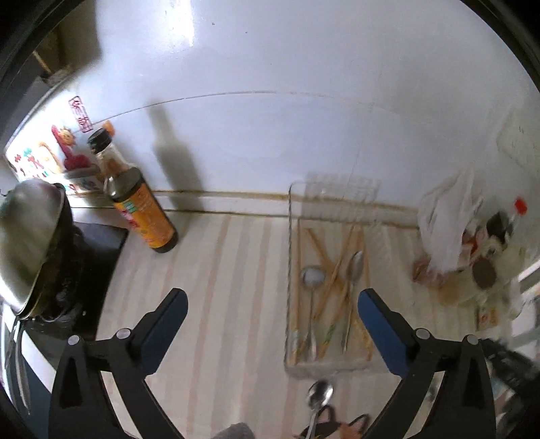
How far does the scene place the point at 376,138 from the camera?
235 mm

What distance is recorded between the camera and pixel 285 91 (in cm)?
20.1

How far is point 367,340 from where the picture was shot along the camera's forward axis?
26.0cm

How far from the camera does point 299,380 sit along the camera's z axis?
0.766 ft

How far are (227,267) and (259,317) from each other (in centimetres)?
9.6

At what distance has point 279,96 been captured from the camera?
8.17 inches

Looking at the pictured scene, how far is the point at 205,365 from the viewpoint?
24.3 cm

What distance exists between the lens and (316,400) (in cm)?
21.4

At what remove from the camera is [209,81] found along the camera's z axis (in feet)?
0.628

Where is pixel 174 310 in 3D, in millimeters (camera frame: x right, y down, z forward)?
(-47, 39, 86)

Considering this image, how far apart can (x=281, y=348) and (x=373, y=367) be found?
0.483 ft

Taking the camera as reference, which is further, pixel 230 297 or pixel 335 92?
pixel 230 297

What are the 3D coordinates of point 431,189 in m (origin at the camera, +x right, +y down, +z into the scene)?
(0.285, -0.070, 0.285)

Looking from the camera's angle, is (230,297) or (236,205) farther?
(236,205)

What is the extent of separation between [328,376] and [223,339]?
163 mm

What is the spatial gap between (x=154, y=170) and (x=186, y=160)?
8.1cm

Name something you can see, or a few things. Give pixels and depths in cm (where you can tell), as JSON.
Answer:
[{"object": "narrower spoon", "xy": [353, 287], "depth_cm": 30.6}, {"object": "white plastic bag", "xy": [446, 223], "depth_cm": 23.4}, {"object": "clear plastic tray", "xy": [291, 270]}, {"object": "striped desk", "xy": [219, 287], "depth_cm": 31.2}, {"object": "metal pot", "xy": [27, 236]}, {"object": "round-bowled spoon", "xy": [312, 297], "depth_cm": 30.0}]

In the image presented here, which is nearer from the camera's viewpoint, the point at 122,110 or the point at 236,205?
the point at 122,110
